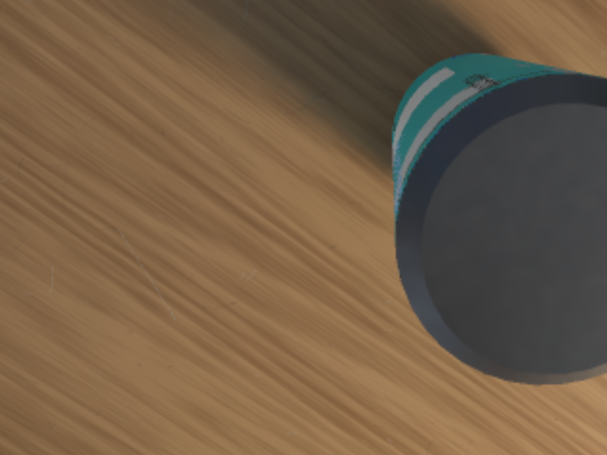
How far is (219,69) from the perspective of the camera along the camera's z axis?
0.248 metres

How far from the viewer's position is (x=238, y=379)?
274mm

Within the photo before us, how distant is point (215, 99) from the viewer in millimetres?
250

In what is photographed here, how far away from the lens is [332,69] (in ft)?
0.798

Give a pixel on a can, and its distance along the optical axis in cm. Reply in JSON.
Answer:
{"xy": [545, 217], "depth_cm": 11.3}

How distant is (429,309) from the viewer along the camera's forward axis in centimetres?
12.0

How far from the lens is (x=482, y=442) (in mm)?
270

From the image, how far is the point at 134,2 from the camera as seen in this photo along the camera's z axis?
246 mm
